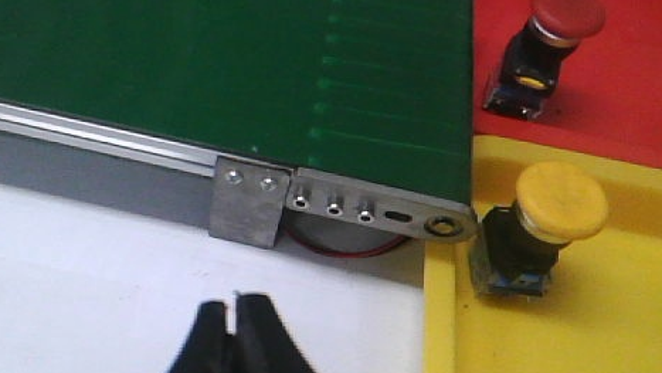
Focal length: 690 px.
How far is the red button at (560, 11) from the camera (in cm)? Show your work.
Physical span ≈ 3.6 cm
Opposite edges: (533, 11), (604, 11)
Span in pixels = 604 − 533 = 71 px
Depth = focal length × physical span / span in pixels = 690 × 3.6 / 71 = 35.0 cm
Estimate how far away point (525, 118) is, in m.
0.409
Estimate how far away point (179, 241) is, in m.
0.355
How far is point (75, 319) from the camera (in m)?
0.327
